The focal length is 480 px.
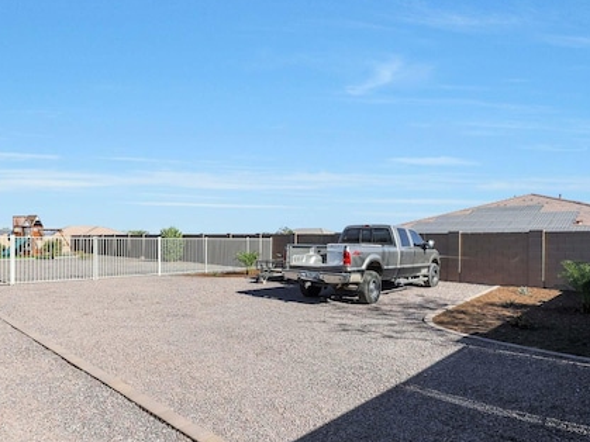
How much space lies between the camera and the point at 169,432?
4169mm

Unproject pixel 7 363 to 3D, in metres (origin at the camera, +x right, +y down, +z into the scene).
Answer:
(-3.91, 1.95, 6.39)

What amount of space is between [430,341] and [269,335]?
270 cm

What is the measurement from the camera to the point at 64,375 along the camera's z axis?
5893 mm

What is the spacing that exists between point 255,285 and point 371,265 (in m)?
5.84

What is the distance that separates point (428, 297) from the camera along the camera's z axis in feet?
43.7

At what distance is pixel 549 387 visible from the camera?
218 inches

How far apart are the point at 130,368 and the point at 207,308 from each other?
5153mm

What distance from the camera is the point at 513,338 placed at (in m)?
8.17

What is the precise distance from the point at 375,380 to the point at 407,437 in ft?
5.38

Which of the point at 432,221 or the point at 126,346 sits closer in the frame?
the point at 126,346

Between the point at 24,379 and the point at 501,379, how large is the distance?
5768mm

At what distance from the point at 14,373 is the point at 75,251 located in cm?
1746

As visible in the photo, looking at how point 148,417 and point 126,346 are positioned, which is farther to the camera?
point 126,346

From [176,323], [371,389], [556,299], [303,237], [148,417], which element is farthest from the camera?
[303,237]

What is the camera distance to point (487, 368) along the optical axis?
634 centimetres

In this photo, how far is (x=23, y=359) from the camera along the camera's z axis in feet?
21.8

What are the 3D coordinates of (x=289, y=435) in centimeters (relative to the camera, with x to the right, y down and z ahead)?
(-5, 187, 414)

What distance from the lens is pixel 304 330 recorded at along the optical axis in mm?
8853

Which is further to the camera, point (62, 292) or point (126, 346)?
point (62, 292)

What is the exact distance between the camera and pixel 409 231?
1441 cm

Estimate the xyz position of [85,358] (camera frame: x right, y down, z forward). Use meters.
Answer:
(-2.99, 1.97, 6.74)

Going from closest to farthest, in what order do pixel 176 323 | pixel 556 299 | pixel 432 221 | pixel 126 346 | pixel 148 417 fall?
1. pixel 148 417
2. pixel 126 346
3. pixel 176 323
4. pixel 556 299
5. pixel 432 221
